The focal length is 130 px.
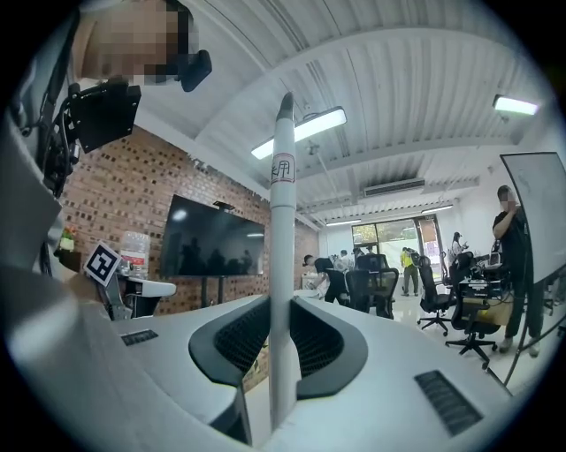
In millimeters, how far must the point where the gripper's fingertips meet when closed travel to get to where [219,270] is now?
1612

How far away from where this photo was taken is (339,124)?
1.295 metres

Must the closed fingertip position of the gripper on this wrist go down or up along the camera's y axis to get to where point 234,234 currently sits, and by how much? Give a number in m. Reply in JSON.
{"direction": "down", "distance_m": 0.104}

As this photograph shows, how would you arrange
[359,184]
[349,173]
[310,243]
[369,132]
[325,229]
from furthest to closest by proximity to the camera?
[325,229]
[310,243]
[359,184]
[349,173]
[369,132]

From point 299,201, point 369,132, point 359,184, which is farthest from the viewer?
point 299,201

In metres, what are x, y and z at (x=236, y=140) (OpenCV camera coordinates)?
(-0.828, -1.470, 2.100)

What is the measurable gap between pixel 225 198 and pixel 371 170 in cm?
323.4

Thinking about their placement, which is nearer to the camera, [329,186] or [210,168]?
[210,168]

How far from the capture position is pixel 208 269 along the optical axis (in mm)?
1327

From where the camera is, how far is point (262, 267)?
6.678ft

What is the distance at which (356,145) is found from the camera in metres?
2.069

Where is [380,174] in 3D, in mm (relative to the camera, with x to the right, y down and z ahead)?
(2412, -1191, 2743)

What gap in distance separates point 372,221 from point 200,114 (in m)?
6.593

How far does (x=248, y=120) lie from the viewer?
1720 millimetres

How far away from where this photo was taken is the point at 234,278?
2095mm

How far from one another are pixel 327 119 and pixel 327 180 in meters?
2.074

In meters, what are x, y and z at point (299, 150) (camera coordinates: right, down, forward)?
(0.316, -1.377, 2.346)

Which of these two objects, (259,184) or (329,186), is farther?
(329,186)

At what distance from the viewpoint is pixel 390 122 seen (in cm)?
146.7

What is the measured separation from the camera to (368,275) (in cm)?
121.7

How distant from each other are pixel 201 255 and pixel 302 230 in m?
3.878

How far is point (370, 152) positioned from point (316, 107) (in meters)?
1.386

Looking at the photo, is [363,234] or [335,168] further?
[363,234]

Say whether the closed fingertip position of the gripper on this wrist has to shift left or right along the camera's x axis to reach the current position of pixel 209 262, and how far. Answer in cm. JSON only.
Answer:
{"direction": "left", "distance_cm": 81.8}

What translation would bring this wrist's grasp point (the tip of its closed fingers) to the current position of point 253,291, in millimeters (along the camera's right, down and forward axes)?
(-566, 1301, 2288)

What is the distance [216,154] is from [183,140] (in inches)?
24.61

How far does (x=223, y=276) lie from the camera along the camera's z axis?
4.820 ft
